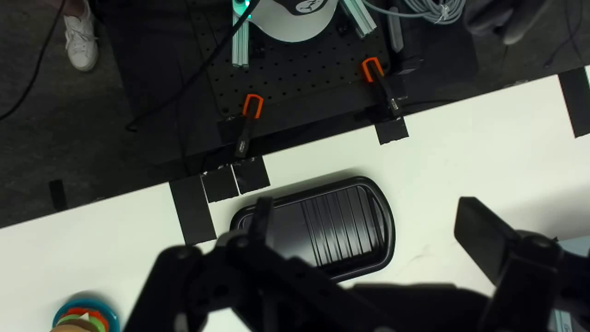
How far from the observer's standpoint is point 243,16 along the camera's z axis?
48.7cm

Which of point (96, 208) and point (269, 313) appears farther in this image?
point (96, 208)

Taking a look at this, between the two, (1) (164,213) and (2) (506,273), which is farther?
(1) (164,213)

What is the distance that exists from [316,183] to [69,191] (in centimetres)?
117.8

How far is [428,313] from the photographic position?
3.39 inches

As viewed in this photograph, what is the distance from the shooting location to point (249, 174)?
54.6 cm

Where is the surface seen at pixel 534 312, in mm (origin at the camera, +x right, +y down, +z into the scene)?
(54, 33, 77)

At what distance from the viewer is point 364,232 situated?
553mm

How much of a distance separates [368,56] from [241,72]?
231 mm

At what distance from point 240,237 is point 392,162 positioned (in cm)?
47.9

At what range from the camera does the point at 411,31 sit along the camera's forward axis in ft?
2.04

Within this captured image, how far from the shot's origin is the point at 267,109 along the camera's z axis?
1.989 ft

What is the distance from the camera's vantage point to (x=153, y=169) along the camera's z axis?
131.9 centimetres

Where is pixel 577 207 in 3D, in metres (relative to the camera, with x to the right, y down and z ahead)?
(0.487, 0.070, 0.588)

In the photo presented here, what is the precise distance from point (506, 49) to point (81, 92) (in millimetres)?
1715

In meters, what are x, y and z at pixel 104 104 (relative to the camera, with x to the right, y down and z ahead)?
(-0.739, -0.241, 1.303)

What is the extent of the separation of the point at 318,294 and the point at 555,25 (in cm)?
183.3

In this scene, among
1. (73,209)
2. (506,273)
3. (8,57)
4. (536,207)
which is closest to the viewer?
(506,273)

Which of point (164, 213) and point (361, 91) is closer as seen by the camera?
point (164, 213)

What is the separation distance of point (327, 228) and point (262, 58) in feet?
1.04

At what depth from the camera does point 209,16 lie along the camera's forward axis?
0.59 metres

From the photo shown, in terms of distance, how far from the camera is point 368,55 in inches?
24.22

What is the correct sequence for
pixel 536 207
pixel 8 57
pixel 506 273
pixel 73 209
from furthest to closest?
pixel 8 57 → pixel 536 207 → pixel 73 209 → pixel 506 273
